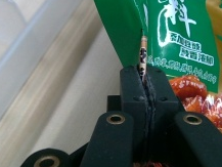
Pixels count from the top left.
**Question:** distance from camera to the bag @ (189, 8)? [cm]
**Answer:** 13.8 centimetres

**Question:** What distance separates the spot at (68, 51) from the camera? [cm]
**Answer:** 18.2 centimetres

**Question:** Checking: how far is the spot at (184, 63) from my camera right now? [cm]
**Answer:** 12.7 centimetres

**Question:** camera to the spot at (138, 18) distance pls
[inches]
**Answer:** 4.2 inches

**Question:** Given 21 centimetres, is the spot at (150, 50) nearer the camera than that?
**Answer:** Yes

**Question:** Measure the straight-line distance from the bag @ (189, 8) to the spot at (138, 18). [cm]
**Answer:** 5.1 centimetres

